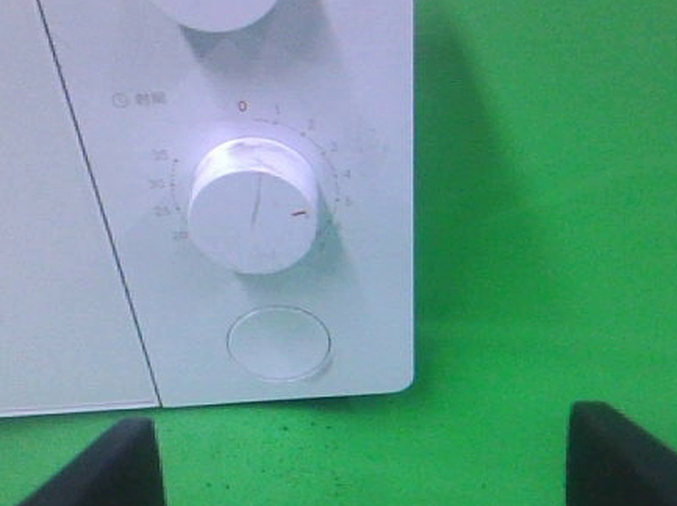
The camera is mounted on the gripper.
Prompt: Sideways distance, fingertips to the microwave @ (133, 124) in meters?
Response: Left 0.058 meters.

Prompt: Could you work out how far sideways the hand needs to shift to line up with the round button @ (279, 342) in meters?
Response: Left 0.022 meters.

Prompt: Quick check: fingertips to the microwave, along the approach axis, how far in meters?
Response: 0.117 meters.

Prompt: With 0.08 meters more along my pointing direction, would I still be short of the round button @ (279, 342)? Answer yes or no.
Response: Yes.

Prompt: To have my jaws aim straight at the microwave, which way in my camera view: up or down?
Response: Up.

